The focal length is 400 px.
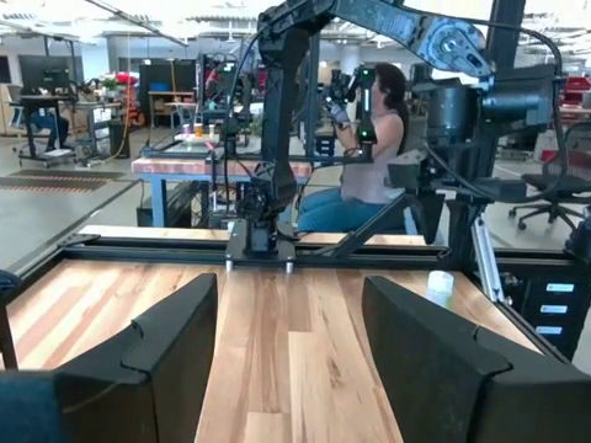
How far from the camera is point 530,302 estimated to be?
29.62 inches

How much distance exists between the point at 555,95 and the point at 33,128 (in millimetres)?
5948

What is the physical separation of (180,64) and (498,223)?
387.8 centimetres

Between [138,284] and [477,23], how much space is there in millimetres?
604

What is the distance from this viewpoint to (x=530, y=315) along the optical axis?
0.76 metres

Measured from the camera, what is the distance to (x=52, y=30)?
174.19 inches

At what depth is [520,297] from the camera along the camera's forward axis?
751 millimetres

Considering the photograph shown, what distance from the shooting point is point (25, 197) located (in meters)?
3.86

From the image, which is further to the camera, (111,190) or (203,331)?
(111,190)

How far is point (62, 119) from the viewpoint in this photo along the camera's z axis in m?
4.84

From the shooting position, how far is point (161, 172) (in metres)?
1.69

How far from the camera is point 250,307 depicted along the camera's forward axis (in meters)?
0.58

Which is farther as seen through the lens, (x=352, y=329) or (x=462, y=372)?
(x=352, y=329)

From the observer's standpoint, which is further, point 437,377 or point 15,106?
point 15,106

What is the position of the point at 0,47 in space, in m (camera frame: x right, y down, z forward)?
(-3.614, -2.141, 4.562)

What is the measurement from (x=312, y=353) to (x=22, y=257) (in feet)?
9.34

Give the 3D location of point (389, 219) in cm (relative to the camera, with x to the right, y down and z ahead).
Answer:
(16.0, -0.3, 70.3)

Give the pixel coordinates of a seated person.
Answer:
(376, 147)
